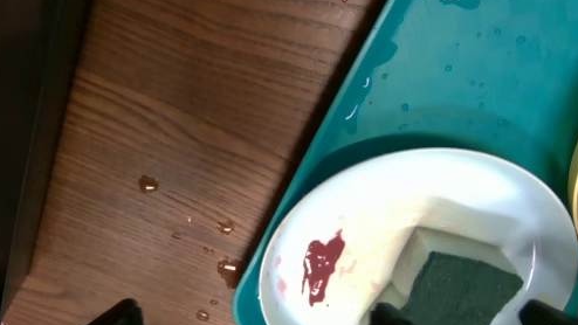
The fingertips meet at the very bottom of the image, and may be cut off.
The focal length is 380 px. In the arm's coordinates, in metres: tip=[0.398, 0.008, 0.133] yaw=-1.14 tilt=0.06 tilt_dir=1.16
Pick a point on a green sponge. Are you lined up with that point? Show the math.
Green sponge: at (462, 289)
Going straight down, the gripper lands at: (263, 147)
Offset right in the picture ≈ 0.115 m
Offset up in the picture ≈ -0.070 m
Picture right, in the arm's axes = (cos(yaw), sin(yaw)) = (cos(-1.14), sin(-1.14)) = (0.418, -0.909)
Picture up, in the arm's axes = (-sin(yaw), cos(yaw)) = (0.909, 0.418)
Move = offset right * picture right + offset up * picture up = 0.115 * (0.418, -0.909) + (-0.070) * (0.909, 0.418) = (-0.016, -0.134) m
Target = tip + move = (0.398, 0.008) + (-0.016, -0.134) = (0.382, -0.126) m
Distance to move = sqrt((-0.016)^2 + (-0.134)^2) = 0.135 m
Lined up (within 0.02 m)? 0.135 >= 0.02, so no
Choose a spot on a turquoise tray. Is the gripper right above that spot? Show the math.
Turquoise tray: at (492, 61)
Going straight down, the gripper lands at: (263, 147)
Offset right in the picture ≈ 0.117 m
Offset up in the picture ≈ 0.051 m
Picture right, in the arm's axes = (cos(yaw), sin(yaw)) = (cos(-1.14), sin(-1.14)) = (0.418, -0.909)
Picture up, in the arm's axes = (-sin(yaw), cos(yaw)) = (0.909, 0.418)
Move = offset right * picture right + offset up * picture up = 0.117 * (0.418, -0.909) + 0.051 * (0.909, 0.418) = (0.095, -0.085) m
Target = tip + move = (0.398, 0.008) + (0.095, -0.085) = (0.493, -0.077) m
Distance to move = sqrt(0.095^2 + (-0.085)^2) = 0.127 m
Lined up (within 0.02 m)? 0.127 >= 0.02, so no
